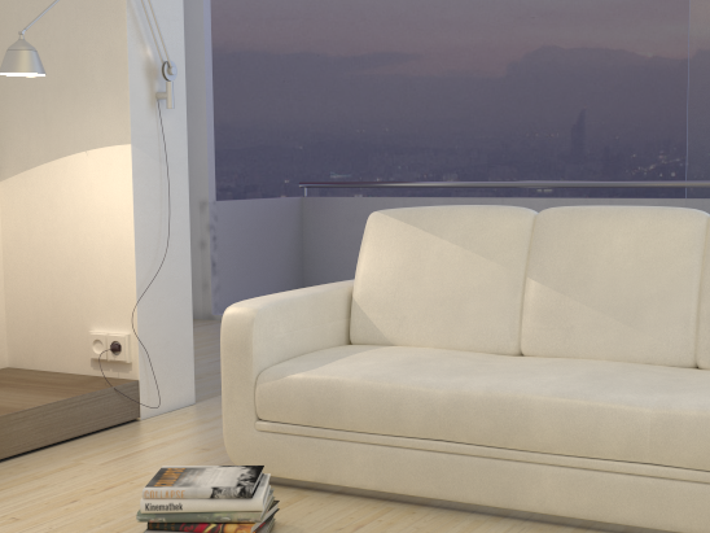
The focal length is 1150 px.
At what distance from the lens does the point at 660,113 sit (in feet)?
38.1

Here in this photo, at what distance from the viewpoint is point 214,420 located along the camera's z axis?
4.56m

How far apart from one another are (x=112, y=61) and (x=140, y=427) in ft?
4.65

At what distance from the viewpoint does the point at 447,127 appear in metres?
11.2

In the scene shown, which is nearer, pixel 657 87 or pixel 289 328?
pixel 289 328

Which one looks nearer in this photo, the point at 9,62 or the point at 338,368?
the point at 338,368

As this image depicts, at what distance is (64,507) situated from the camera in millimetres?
3420

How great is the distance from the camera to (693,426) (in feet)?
9.56

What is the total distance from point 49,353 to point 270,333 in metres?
1.51

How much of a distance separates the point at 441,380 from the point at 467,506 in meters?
0.37

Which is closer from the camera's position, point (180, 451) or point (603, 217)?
point (603, 217)

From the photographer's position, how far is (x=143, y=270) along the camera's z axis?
4.57m

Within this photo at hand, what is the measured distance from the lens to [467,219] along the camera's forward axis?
392 cm

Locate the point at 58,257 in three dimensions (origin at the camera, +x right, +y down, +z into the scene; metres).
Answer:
(-1.20, -0.04, 4.73)

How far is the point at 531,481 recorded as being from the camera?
316 centimetres

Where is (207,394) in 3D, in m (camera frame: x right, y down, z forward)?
(-0.65, 0.57, 5.08)

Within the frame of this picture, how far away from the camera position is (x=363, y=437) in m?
3.42

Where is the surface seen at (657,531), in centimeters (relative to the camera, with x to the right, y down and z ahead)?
(81, 71, 302)

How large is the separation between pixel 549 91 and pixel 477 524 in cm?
872

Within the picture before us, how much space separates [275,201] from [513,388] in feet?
16.9

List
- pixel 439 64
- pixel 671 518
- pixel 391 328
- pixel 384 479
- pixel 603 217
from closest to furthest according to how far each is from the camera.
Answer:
pixel 671 518 → pixel 384 479 → pixel 603 217 → pixel 391 328 → pixel 439 64

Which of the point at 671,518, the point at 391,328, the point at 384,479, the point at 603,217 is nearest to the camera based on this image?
the point at 671,518

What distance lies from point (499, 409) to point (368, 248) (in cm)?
107
